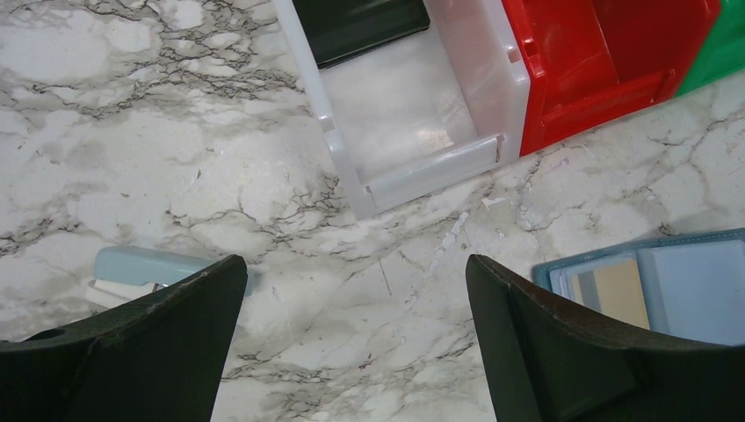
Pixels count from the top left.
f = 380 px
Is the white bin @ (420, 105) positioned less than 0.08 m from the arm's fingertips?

nope

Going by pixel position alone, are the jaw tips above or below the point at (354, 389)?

above

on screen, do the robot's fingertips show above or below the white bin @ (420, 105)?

below

